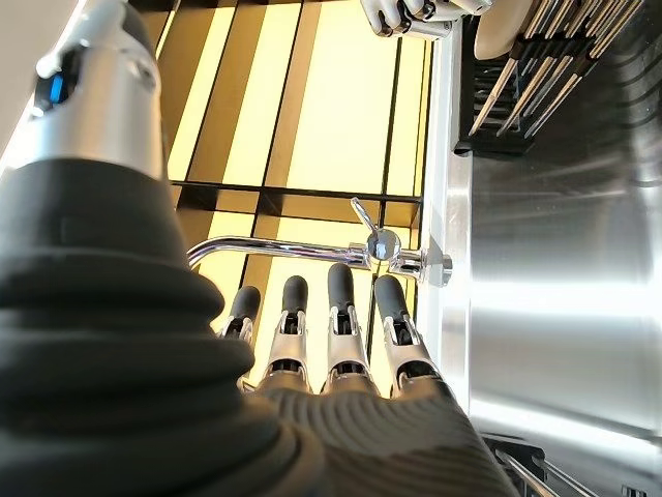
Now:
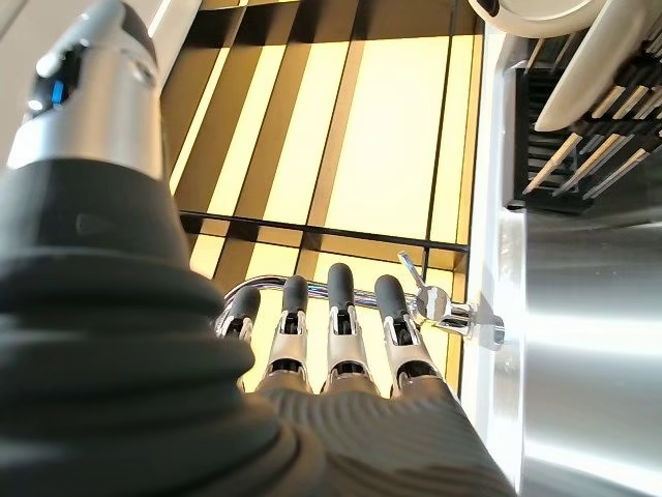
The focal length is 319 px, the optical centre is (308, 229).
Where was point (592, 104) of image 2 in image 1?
[523, 20]
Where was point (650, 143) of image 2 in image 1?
[581, 67]
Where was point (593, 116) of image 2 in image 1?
[526, 36]
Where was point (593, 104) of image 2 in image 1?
[524, 20]
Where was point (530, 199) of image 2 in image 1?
[475, 140]
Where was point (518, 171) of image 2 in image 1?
[464, 112]
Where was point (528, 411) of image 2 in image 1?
[472, 335]
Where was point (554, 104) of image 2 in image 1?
[487, 24]
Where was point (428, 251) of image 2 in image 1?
[385, 205]
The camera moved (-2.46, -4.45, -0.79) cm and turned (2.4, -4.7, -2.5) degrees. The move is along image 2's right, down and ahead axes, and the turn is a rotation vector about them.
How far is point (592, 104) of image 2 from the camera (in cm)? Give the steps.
Same point in image 1: (523, 20)
Lens distortion: too large to triangulate
Depth ≈ 24.5 cm
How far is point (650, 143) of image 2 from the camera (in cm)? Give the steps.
Same point in image 1: (581, 67)
Lens distortion: small
Corrected for the turn = (581, 67) rotated by (-2.4, 4.7, 2.5) degrees = (631, 85)
Disparity in y = 85 - 143 = -58 px
Pixels from centre = 85 - 229 = -144 px
Depth = (focal length × move down - pixels from centre × move ahead) / disparity = (319 × (-4.45) - (-144) × (-0.79)) / (-58) = (-1419.55 - 113.76) / (-58) = -1533.31 / (-58) = 26.4 cm
